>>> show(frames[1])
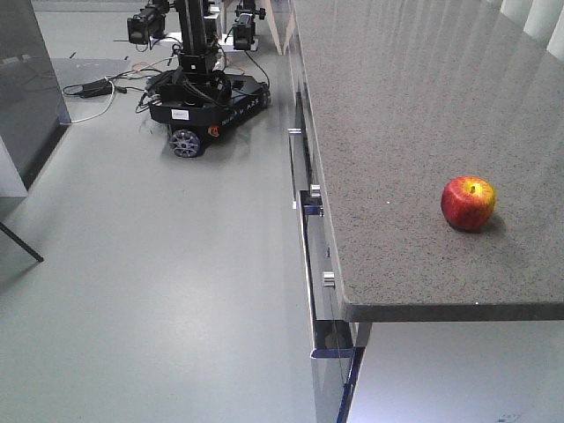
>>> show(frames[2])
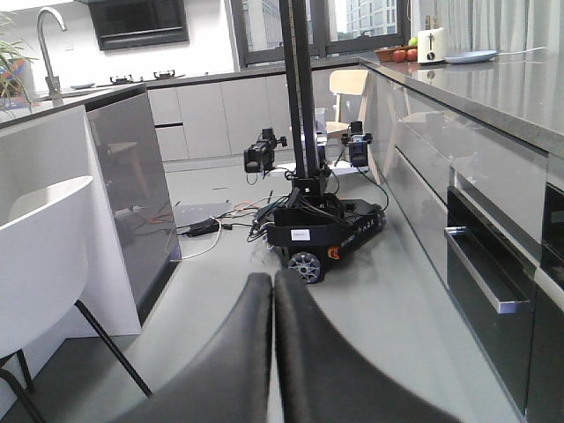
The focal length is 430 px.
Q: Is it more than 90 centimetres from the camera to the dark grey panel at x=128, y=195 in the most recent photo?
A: yes
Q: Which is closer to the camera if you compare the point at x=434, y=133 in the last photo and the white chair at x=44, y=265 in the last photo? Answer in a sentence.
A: Comparing the point at x=434, y=133 in the last photo and the white chair at x=44, y=265 in the last photo, the smaller distance from the camera belongs to the white chair at x=44, y=265 in the last photo.
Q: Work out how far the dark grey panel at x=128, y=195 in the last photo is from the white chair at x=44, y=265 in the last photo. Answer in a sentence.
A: From the dark grey panel at x=128, y=195 in the last photo to the white chair at x=44, y=265 in the last photo it is 85 centimetres.
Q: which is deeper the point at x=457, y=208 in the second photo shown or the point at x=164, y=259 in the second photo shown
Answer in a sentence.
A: Of the point at x=457, y=208 in the second photo shown and the point at x=164, y=259 in the second photo shown, the one farther from the camera is the point at x=164, y=259 in the second photo shown.
